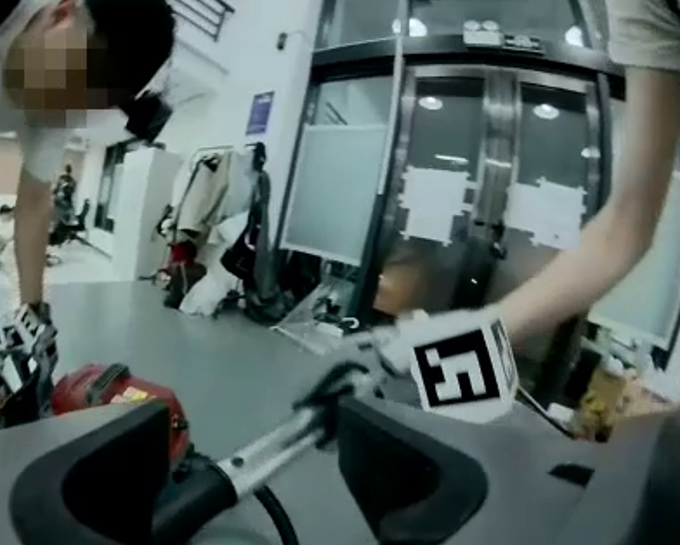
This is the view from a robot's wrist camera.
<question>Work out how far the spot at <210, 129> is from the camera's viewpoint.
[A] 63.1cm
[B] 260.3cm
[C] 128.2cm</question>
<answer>B</answer>
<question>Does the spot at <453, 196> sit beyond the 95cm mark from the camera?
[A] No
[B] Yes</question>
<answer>B</answer>
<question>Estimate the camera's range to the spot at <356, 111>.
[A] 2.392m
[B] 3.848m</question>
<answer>A</answer>
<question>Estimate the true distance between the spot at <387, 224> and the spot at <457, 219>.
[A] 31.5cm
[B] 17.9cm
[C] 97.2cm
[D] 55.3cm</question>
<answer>D</answer>
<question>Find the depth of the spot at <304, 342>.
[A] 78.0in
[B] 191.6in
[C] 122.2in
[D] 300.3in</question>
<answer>A</answer>
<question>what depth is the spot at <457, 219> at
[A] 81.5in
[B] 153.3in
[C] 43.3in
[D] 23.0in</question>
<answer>A</answer>
